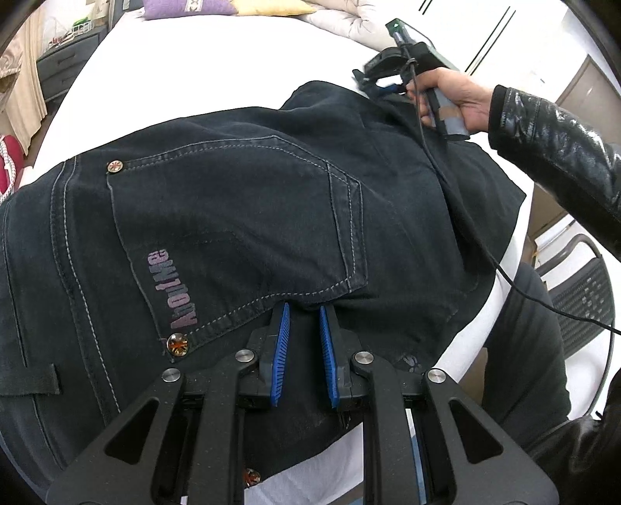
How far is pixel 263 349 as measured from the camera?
0.08 meters

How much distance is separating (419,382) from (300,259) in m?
0.07

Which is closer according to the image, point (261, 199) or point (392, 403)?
point (392, 403)

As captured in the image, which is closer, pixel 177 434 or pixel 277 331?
pixel 177 434

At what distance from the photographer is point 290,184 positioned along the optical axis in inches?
4.86

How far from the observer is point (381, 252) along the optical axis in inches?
5.06

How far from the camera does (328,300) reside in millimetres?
112

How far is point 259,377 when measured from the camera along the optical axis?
0.07 m

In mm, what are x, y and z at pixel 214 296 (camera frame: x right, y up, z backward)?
(-41, -21, -102)

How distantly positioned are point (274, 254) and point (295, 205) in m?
0.03

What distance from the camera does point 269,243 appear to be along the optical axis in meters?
0.11

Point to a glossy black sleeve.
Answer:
(555, 155)

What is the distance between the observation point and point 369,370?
2.69 inches

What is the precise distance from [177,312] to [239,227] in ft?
0.16

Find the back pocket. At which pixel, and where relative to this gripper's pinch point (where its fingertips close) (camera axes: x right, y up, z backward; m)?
(236, 229), offset (-0.032, 0.045, 0.023)

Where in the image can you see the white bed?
(193,78)

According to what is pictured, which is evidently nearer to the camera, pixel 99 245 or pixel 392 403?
pixel 392 403

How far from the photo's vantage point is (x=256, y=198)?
11.5cm

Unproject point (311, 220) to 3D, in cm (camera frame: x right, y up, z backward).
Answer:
(0.3, 1.6, -12.2)

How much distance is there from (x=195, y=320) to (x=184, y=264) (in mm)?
26

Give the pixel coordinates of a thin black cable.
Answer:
(465, 221)
